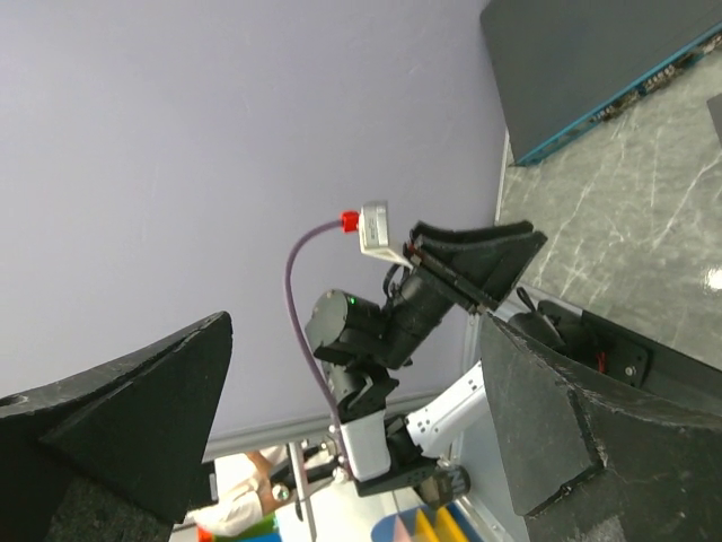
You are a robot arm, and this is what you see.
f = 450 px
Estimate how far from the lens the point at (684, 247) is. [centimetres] 53.2 cm.
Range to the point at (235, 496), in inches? 71.4 in.
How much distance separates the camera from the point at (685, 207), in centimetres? 52.7 cm.
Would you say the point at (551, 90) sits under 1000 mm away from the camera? Yes.
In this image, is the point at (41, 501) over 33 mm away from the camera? Yes.
